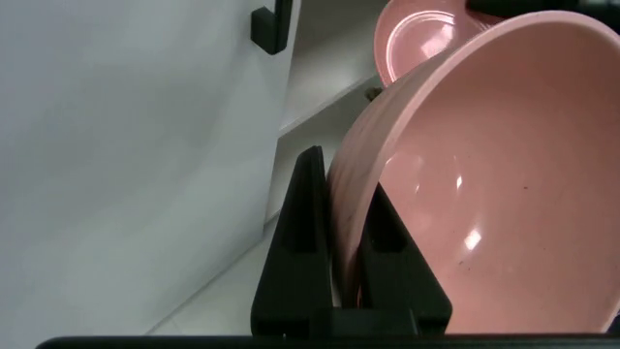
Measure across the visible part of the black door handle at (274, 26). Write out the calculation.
Actual size ~ 2.3 cm
Edge pixels: (251, 24), (289, 28)
Size in the image = sqrt((289 - 251)**2 + (28 - 24)**2) = 38 px
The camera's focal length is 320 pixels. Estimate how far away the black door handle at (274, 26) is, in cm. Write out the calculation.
Depth = focal length * actual size / size in the image = 320 * 2.3 / 38 = 19.4 cm
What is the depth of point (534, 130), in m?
0.140
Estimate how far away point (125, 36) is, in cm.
14.4
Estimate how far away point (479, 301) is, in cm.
15.6
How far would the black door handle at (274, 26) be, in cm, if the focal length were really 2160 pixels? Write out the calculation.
Depth = focal length * actual size / size in the image = 2160 * 2.3 / 38 = 130.7 cm
